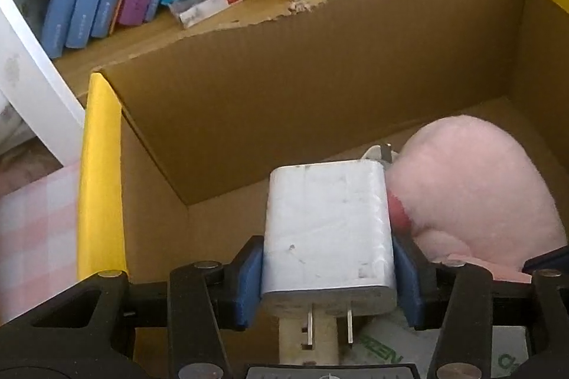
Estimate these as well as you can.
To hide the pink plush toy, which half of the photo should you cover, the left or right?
right
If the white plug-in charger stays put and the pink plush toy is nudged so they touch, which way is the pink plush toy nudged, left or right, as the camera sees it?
left
